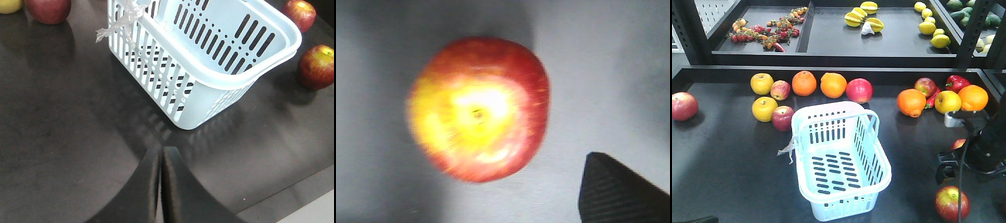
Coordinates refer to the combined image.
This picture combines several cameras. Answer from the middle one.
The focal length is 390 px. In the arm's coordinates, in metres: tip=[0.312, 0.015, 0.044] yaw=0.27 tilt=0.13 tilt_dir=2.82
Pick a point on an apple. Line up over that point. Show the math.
Apple: pixel (478, 110)
Where the gripper would land: (458, 107)
Offset right in the picture ≈ 0.010 m
Offset up in the picture ≈ -0.001 m
Picture right, in the arm's axes = (cos(yaw), sin(yaw)) = (cos(0.27), sin(0.27)) = (0.964, 0.267)
Picture up, in the arm's axes = (-sin(yaw), cos(yaw)) = (-0.267, 0.964)
Move = offset right * picture right + offset up * picture up = 0.010 * (0.964, 0.267) + (-0.001) * (-0.267, 0.964) = (0.010, 0.002) m
New position = tip + move = (0.312, 0.015) + (0.010, 0.002) = (0.322, 0.017) m
Length of the move = sqrt(0.010^2 + 0.002^2) = 0.010 m
Lined up already (within 0.02 m)? 0.010 < 0.02, so yes
